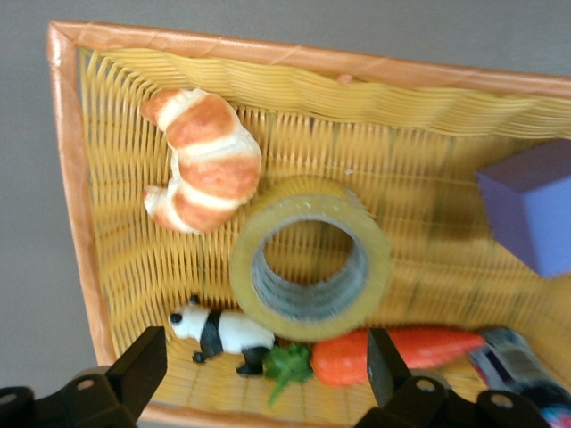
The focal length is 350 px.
(1) Going by the picture, should the tape near column 379, row 259 be shifted left or right to make it less off-centre? Return JSON.
Solution: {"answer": "left"}
(2) A point one quarter of the way from the tape near column 379, row 259 toward the panda near column 224, row 331 lies on which side of the tape near column 379, row 259, left or right? Return JSON.
Solution: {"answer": "left"}
